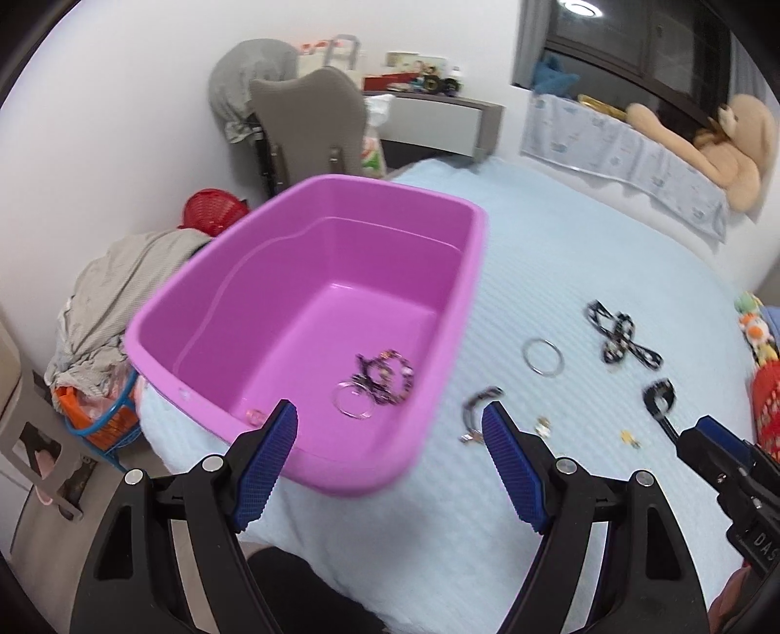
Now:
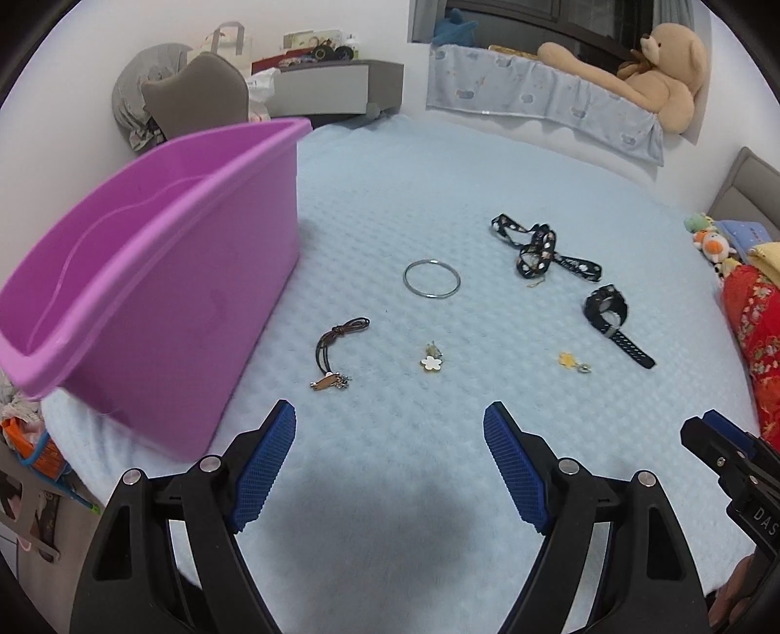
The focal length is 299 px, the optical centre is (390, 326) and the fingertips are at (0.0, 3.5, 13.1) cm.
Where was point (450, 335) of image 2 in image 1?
[555, 409]
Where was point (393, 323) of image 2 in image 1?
[517, 394]
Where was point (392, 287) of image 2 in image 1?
[515, 361]
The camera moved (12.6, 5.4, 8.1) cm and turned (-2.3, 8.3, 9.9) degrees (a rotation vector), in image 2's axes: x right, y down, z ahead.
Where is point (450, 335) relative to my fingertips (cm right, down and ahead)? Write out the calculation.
Match in image 1: (555, 409)
Lens distortion: too large to triangulate
Estimated depth: about 31.0 cm
Right of the camera = (x - centre x) * depth / focal length = (450 - 390) * 31.0 / 299 = 6.2 cm
Down from the camera = (y - centre y) * depth / focal length = (335 - 326) * 31.0 / 299 = 0.9 cm
Offset = (right, down, depth) - fingertips = (6.2, 0.9, 31.0) - (0.0, 3.5, 13.1) = (6.2, -2.6, 17.9) cm
Between the fingers? no
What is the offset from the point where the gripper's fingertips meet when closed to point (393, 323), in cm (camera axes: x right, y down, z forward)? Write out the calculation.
Match in image 1: (517, 394)
Lens distortion: too large to triangulate
Estimated depth: about 31.8 cm
Right of the camera = (x - centre x) * depth / focal length = (393 - 390) * 31.8 / 299 = 0.3 cm
Down from the camera = (y - centre y) * depth / focal length = (323 - 326) * 31.8 / 299 = -0.3 cm
Offset = (right, down, depth) - fingertips = (0.3, -0.3, 31.8) - (0.0, 3.5, 13.1) = (0.3, -3.8, 18.7) cm
Between the fingers? no
